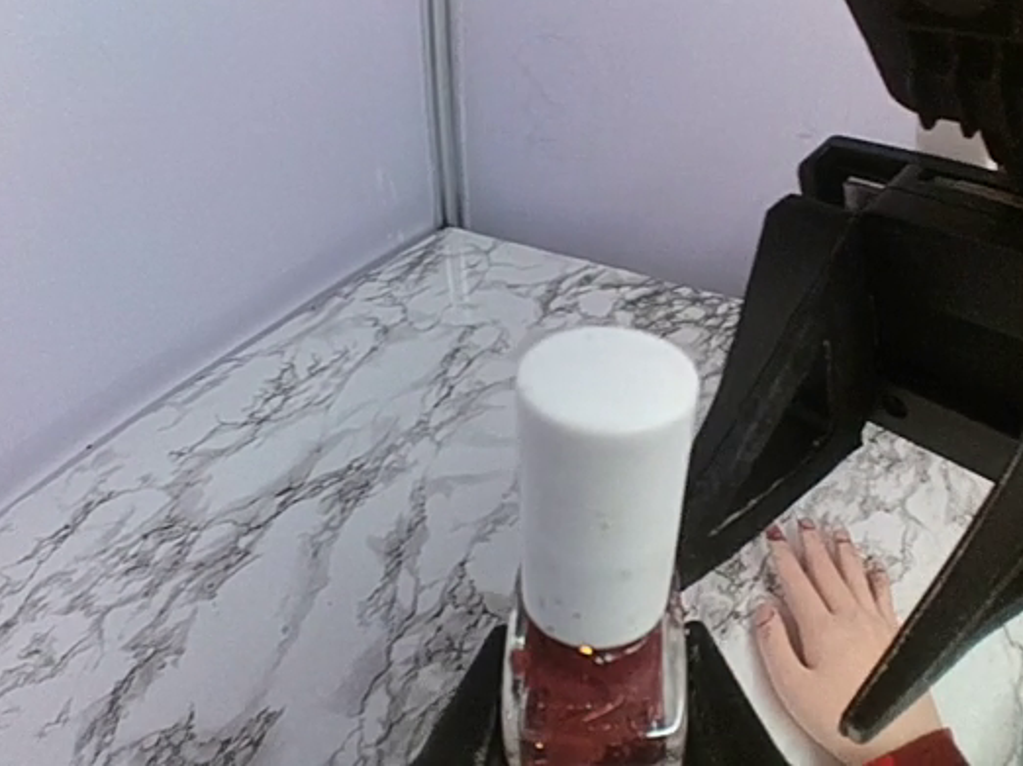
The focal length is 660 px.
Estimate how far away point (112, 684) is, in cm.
28.4
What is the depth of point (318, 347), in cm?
60.1
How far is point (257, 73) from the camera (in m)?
0.565
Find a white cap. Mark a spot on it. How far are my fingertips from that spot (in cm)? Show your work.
Where the fingertips would meet: at (598, 652), depth ≈ 9.3 cm
White cap: at (608, 394), depth ≈ 5.4 cm
Ahead = object depth - fingertip depth = 5.4 - 9.3 = -3.9 cm
Right of the fingertips ≈ 0.0 cm
Down from the fingertips ≈ -4.6 cm
Distance = sqrt(ahead^2 + right^2 + down^2) = sqrt((-3.9)^2 + 0.0^2 + (-4.6)^2) = 6.0 cm
